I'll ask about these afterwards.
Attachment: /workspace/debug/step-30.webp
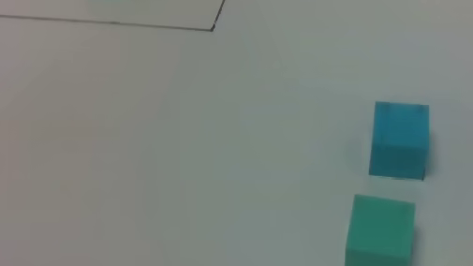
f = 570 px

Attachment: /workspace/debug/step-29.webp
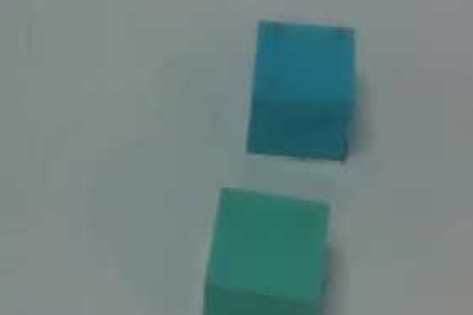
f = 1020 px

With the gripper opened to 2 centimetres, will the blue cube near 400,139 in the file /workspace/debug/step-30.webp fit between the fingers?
No

